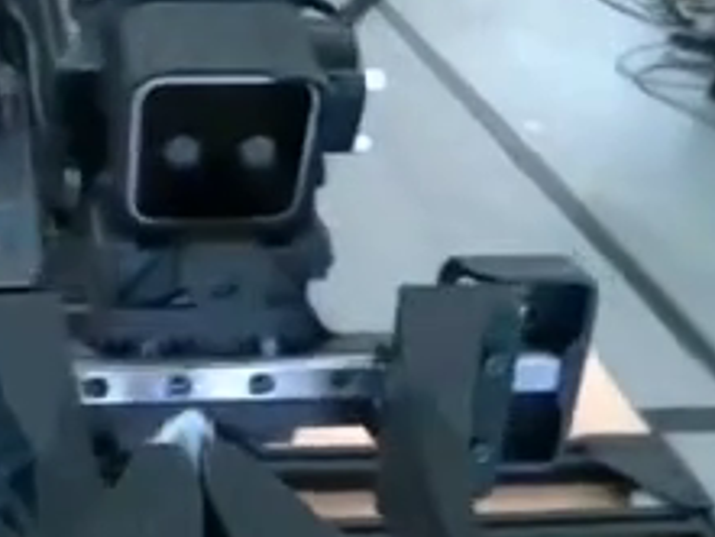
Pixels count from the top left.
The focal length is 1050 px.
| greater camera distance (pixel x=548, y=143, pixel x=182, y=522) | pixel x=548, y=143 |
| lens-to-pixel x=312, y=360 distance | 0.3 m |
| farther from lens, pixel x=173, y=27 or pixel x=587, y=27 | pixel x=587, y=27 |
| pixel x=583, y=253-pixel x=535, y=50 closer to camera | pixel x=583, y=253 |
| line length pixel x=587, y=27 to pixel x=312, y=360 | 4.0 m |
